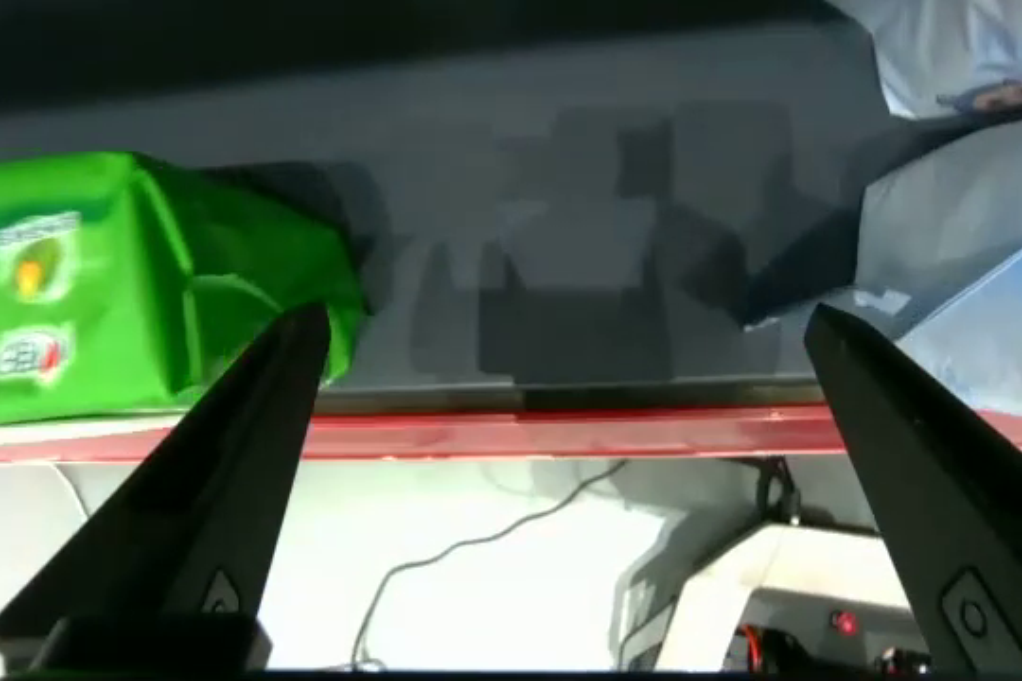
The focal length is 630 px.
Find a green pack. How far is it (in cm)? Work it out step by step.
Position in the image: (91, 284)
Edge pixels: (127, 153), (146, 413)
Size in the image = sqrt((146 - 127)**2 + (413 - 153)**2) = 261 px
Actual size ~ 6.1 cm
Distance from the camera = focal length * actual size / size in the image = 630 * 6.1 / 261 = 14.7 cm
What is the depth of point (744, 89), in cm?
23.3
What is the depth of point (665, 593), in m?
1.110
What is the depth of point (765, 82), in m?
0.232
